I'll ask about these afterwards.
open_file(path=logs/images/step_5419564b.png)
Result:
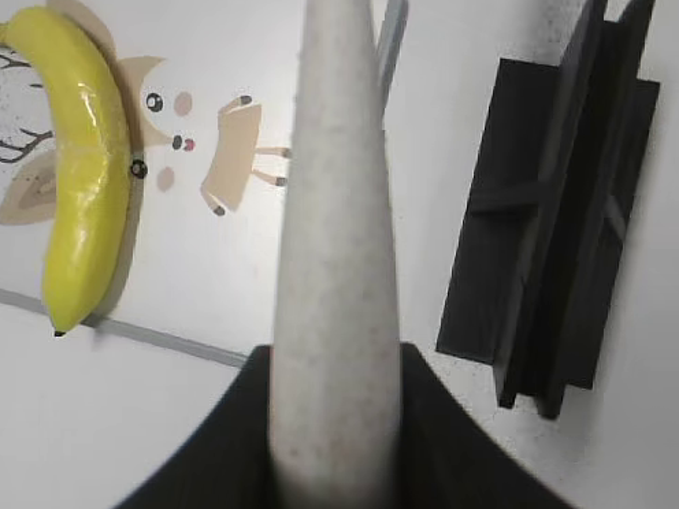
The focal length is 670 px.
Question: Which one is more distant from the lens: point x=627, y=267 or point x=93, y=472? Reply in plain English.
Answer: Point x=93, y=472 is the farther one.

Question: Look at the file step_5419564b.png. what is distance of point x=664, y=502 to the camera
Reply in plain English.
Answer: Its depth is about 32.5 cm.

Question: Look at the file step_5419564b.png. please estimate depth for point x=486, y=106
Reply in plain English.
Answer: 34.4 cm or so.

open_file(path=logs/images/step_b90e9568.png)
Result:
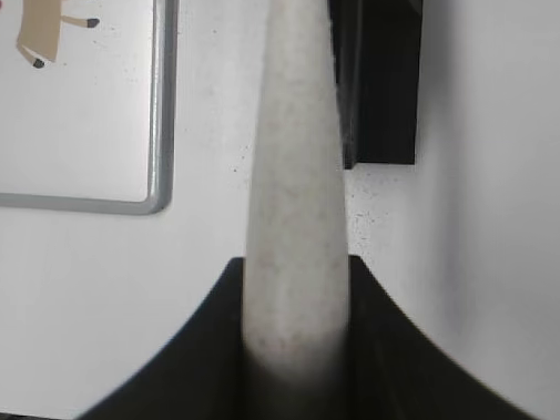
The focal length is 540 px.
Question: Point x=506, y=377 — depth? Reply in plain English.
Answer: The depth is 29.1 cm.

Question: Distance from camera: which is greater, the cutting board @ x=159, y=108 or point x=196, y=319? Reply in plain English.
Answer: The cutting board @ x=159, y=108 is farther.

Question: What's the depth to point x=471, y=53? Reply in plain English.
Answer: It's 27.5 cm away.

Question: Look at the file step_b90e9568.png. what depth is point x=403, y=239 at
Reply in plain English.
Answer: Depth: 29.2 cm.

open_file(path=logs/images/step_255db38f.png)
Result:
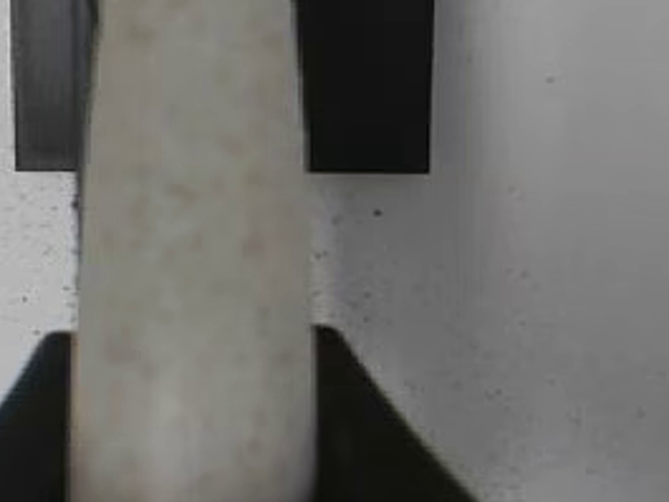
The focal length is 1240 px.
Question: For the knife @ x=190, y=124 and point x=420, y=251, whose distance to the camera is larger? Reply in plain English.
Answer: Looks like point x=420, y=251.

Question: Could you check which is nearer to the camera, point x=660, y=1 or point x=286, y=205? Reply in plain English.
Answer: Going with point x=286, y=205.

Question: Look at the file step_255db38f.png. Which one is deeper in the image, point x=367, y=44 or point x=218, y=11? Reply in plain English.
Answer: Point x=367, y=44 is the farther one.

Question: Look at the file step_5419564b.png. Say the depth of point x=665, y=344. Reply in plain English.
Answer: The depth is 32.6 cm.

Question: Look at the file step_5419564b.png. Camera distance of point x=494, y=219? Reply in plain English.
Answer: Close to 33.9 cm.

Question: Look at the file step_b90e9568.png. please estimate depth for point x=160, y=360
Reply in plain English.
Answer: 8.1 cm from the camera.

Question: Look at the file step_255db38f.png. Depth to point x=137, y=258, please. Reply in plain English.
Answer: That's 9.1 cm.

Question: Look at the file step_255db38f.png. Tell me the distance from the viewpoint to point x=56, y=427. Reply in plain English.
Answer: I'd say 9.7 cm.

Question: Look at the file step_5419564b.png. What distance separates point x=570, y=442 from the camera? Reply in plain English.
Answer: Approximately 33.5 cm.

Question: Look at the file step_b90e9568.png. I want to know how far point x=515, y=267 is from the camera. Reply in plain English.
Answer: Maybe 28.4 cm.

